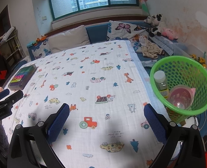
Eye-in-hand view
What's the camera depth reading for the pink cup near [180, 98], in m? 0.255m
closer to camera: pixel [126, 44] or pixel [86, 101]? Pixel [86, 101]
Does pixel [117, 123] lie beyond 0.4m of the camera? No
